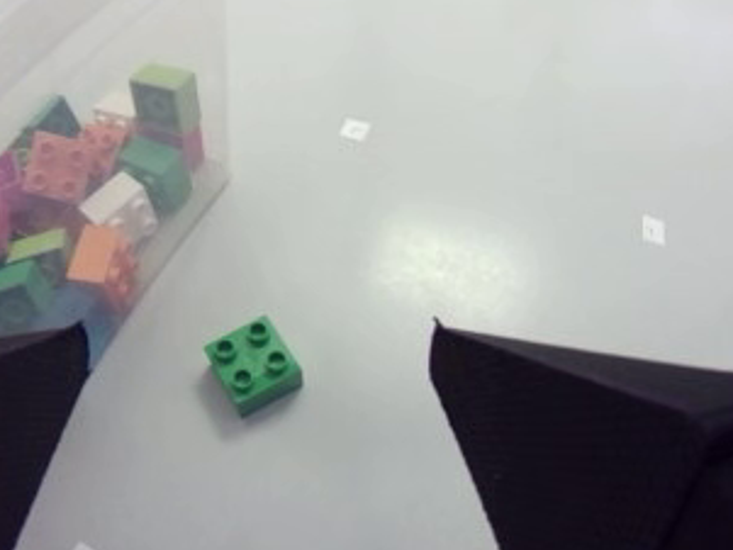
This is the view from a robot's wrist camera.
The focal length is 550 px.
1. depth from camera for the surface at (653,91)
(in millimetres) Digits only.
375
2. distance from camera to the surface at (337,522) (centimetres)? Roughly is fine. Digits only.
21
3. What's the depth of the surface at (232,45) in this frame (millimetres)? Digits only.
378
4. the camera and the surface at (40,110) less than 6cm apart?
No
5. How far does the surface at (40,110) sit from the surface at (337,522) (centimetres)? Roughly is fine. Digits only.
19
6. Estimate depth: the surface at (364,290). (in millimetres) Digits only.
272
